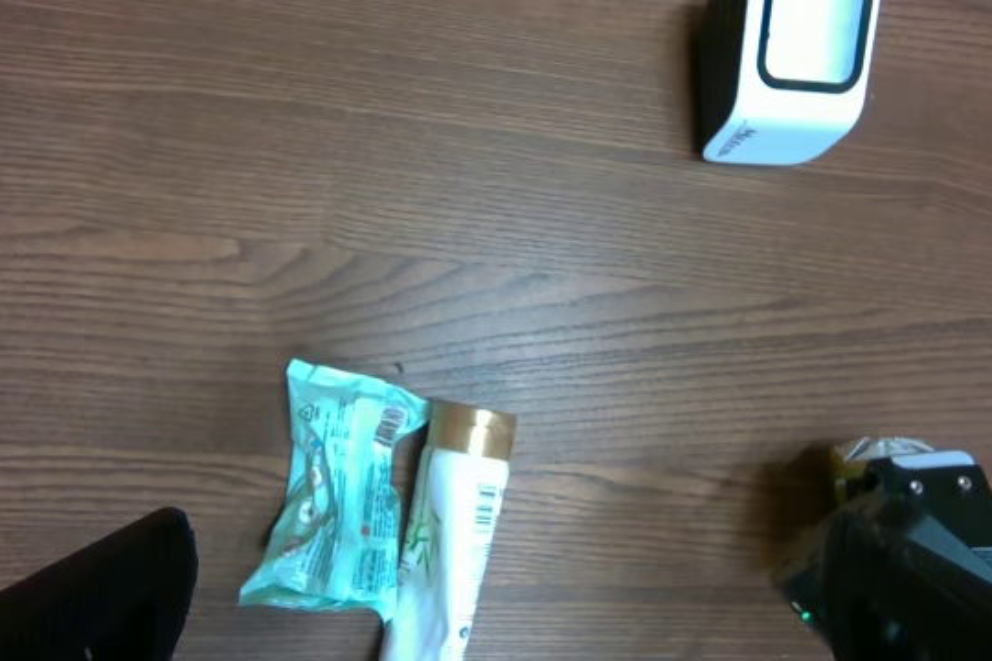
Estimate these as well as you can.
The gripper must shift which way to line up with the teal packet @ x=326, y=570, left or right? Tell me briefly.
The answer is left.
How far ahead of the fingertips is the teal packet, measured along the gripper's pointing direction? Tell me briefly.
Still 0.148 m.
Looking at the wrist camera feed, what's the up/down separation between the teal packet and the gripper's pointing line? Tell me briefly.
Approximately 0.171 m down.
